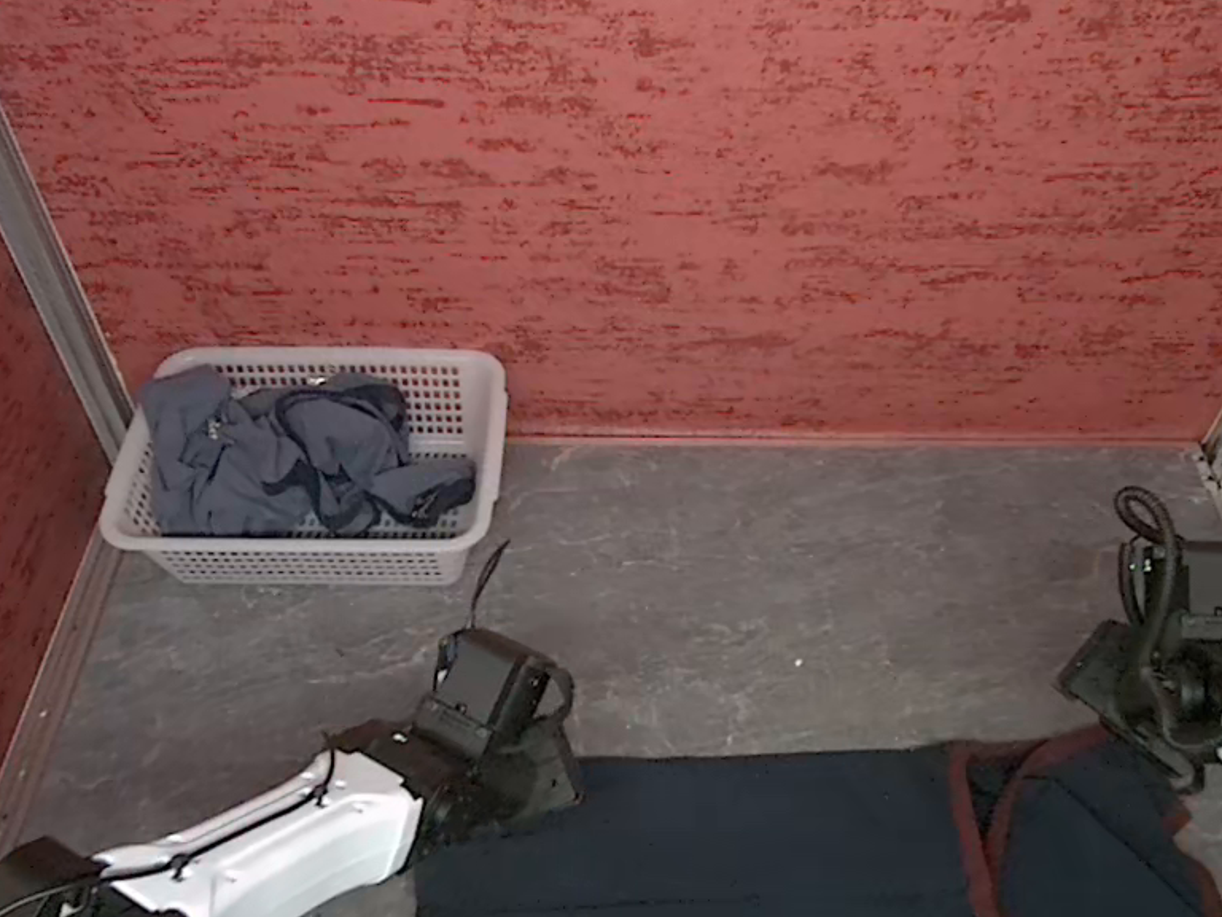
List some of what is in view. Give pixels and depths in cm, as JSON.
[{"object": "navy tank top red trim", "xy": [934, 900], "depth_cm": 89.2}, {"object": "grey-blue tank top in basket", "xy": [225, 454], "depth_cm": 111.2}, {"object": "white plastic laundry basket", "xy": [233, 465], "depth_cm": 110.1}]
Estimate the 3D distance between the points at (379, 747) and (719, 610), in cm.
50.6
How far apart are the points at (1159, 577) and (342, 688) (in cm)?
67.6
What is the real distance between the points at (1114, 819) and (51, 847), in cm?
80.4
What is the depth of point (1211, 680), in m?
0.67
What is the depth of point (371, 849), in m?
0.60
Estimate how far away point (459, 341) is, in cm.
117.0
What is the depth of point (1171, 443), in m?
1.28
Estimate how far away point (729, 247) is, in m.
1.08
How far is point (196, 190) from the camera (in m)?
1.04
